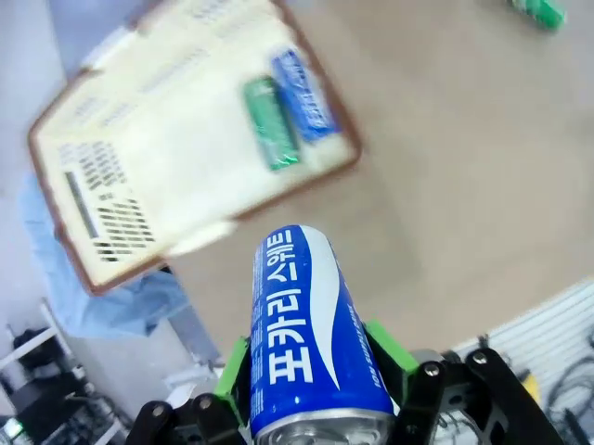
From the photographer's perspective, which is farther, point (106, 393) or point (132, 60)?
point (106, 393)

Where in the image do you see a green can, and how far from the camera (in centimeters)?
(270, 123), 43.2 centimeters

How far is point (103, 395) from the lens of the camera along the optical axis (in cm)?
166.6

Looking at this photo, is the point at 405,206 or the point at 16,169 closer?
the point at 405,206

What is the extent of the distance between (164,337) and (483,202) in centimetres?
143.6

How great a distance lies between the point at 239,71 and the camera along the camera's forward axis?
452 mm

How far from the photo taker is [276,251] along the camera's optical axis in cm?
16.5

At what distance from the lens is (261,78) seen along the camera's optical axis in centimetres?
44.4

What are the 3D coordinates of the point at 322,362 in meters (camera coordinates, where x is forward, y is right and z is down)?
(0.103, 0.010, 0.043)

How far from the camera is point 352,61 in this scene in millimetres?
428

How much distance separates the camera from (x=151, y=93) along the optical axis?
48.3cm

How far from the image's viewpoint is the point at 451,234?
47.0 centimetres

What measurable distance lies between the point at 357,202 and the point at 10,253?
2.216 metres

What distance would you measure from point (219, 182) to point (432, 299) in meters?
0.384

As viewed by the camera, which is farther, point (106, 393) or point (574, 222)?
point (106, 393)

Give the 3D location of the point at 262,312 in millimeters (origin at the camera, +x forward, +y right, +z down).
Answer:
(134, -12, 34)

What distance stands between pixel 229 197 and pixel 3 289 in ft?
7.634

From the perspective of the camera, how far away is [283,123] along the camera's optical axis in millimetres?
438
